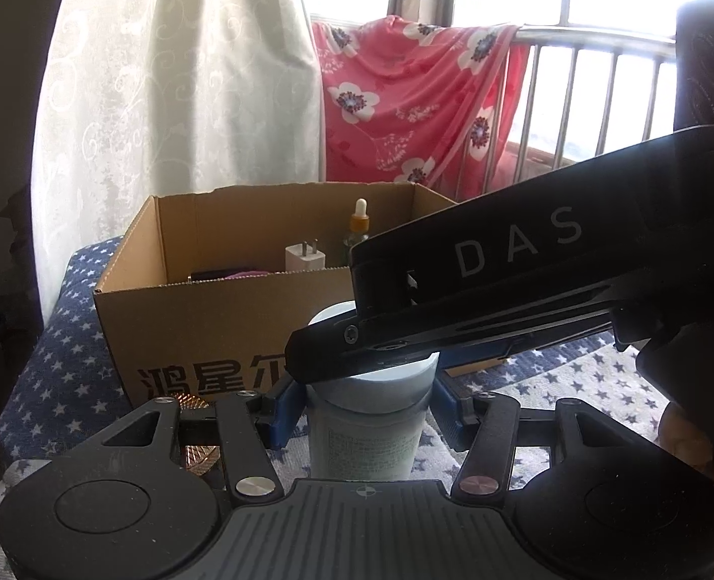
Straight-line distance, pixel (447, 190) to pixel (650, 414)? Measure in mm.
Approx. 1369 mm
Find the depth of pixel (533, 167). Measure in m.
Approx. 1.149 m
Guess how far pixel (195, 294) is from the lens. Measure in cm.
Approx. 19.1 cm
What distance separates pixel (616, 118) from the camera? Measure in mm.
Approx. 804 mm
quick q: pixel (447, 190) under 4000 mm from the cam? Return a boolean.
True
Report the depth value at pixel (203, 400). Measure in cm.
Approx. 22.6 cm
